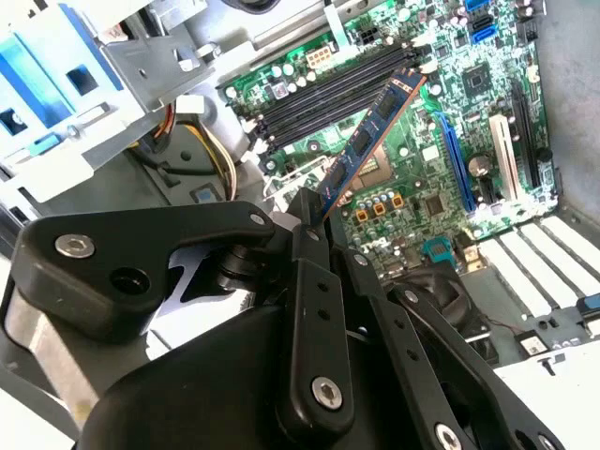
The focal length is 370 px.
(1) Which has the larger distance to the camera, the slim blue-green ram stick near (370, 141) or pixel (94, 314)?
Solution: the slim blue-green ram stick near (370, 141)
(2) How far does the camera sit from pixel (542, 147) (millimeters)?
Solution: 333 millimeters
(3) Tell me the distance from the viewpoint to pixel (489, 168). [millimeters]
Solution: 344 millimeters
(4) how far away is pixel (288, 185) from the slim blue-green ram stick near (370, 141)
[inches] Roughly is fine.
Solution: 8 inches
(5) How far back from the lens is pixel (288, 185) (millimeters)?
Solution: 333 millimeters
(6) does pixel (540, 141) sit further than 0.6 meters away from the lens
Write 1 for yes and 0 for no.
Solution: 0
